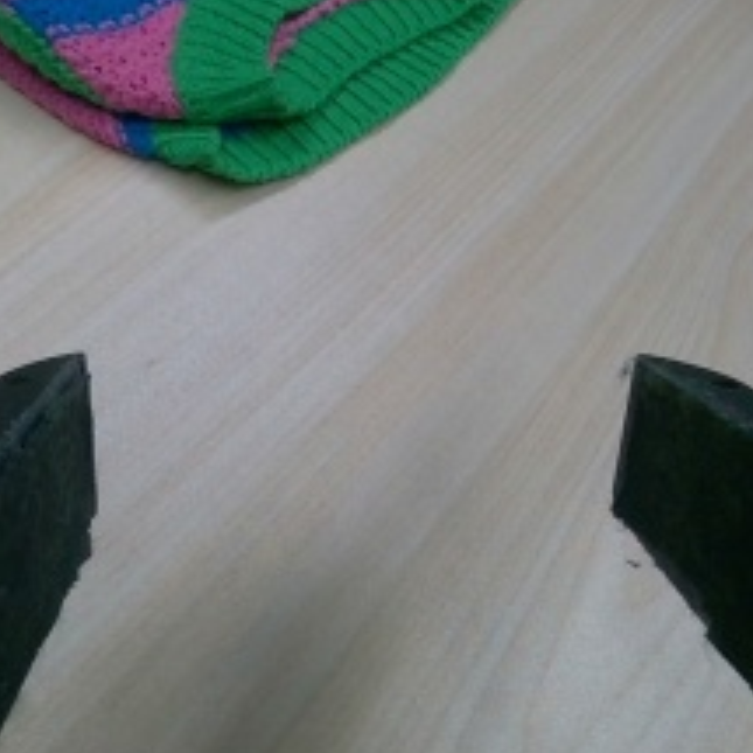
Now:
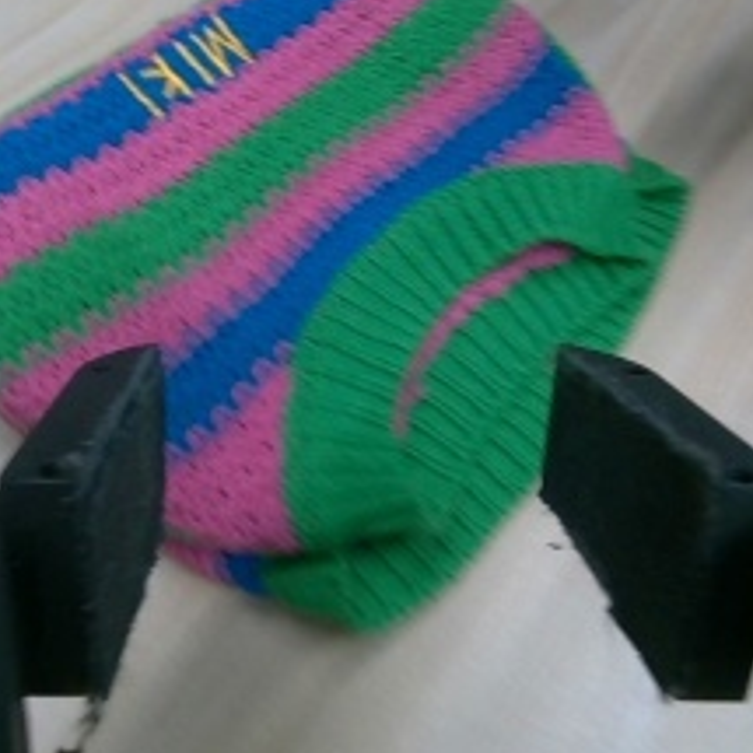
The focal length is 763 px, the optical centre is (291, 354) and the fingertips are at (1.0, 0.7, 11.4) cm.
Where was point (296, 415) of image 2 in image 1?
[186, 30]
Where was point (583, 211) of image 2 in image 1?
out of view
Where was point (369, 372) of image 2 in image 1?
[249, 16]
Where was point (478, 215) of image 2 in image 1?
out of view
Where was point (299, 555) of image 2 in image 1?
[182, 120]
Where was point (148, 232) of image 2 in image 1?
out of view
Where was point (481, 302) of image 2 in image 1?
[347, 1]
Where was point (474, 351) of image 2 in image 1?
[340, 30]
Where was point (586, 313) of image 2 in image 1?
[435, 21]
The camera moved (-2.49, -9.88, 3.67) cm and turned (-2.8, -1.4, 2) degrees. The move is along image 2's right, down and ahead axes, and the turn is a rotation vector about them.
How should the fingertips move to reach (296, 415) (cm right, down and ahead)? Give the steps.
Same point in image 1: (186, 30)
Lens distortion: small
Corrected for the turn = (186, 30) rotated by (2.8, 1.4, -2) degrees = (191, -10)
Shift in y = -10 − 415 = -425 px
Pixels from centre = -10 − 354 = -364 px
Depth = (focal length × move down − pixels from centre × move ahead) / shift = (763 × (-9.88) − (-364) × 3.67) / (-425) = (-7538.44 − (-1335.88)) / (-425) = -6202.56 / (-425) = 14.6 cm
Right of the camera = (x − centre x) × depth / focal length = (296 − 291) × 14.6 / 763 = 0.1 cm
Down from the camera = (y − centre y) × depth / focal length = (415 − 354) × 14.6 / 763 = 1.2 cm
Offset = (right, down, depth) − fingertips = (0.1, 1.2, 14.6) − (1.0, 0.7, 11.4) = (-0.9, 0.5, 3.2) cm
If I closed now, would that point be between the fingertips? no
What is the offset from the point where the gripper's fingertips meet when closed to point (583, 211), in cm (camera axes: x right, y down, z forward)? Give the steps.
Same point in image 1: out of view, so can't triangulate
Depth ≈ 17.7 cm
Right of the camera = (x − centre x) × depth / focal length = (583 − 291) × 17.7 / 763 = 6.8 cm
Down from the camera = (y − centre y) × depth / focal length = (211 − 354) × 17.7 / 763 = -3.3 cm
Offset = (right, down, depth) − fingertips = (6.8, -3.3, 17.7) − (1.0, 0.7, 11.4) = (5.8, -4.0, 6.3) cm
If I closed now, would that point be between the fingertips? no
